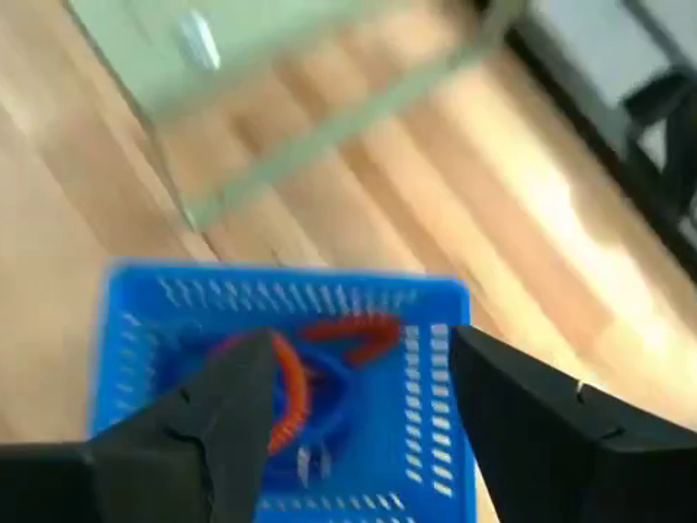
**Tell me how far into the scene the spot at (583, 356) sits, measured from the camera. Tell me briefly.**
The spot at (583, 356) sits about 28.0cm away.

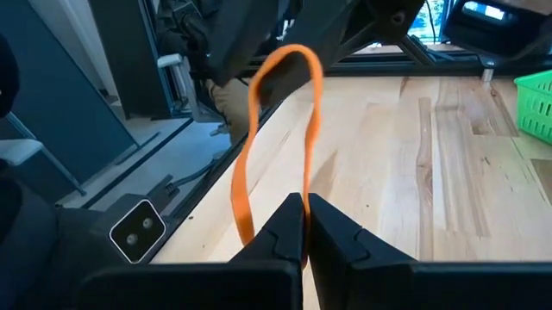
**Tell me how far into the scene the spot at (493, 182) sits, measured from the camera. Tell me briefly.**
The spot at (493, 182) sits about 26.2cm away.

